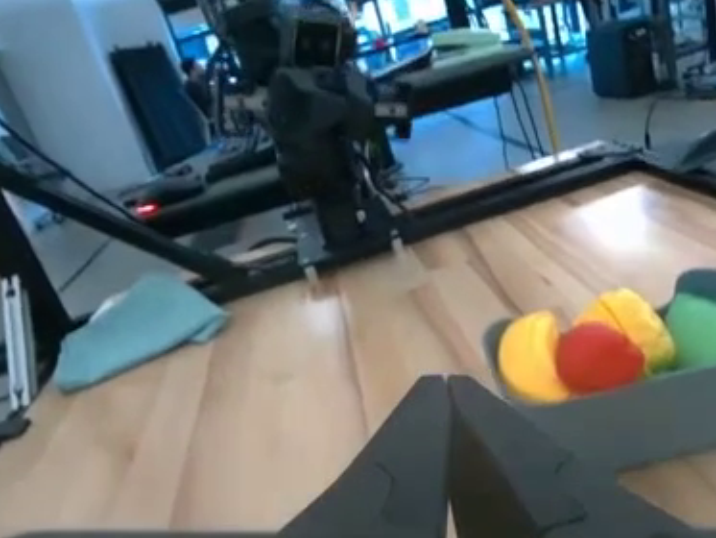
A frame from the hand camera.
[request] What's the difference between how far pixel column 453, row 95 is and how far the yellow banana at column 530, row 354 is from the camera, in m?
[reply] 0.704
[request] Which one is closer up, pixel column 680, row 127 or pixel column 599, row 37?
[reply] pixel column 680, row 127
[request] What's the distance to pixel column 285, row 383 from the camera position, in m?
[reply] 0.530
[request] Camera distance of pixel column 459, row 402, in m?
[reply] 0.090
[request] How far does pixel column 81, row 146 lie from the point of view of this shot, in m?
[reply] 5.447
[request] How far away from the viewer does pixel column 528, row 387 sit, in m?
[reply] 0.319
[request] Straight-line distance, the yellow banana at column 530, row 354 to pixel column 81, row 146, in m?
[reply] 5.760
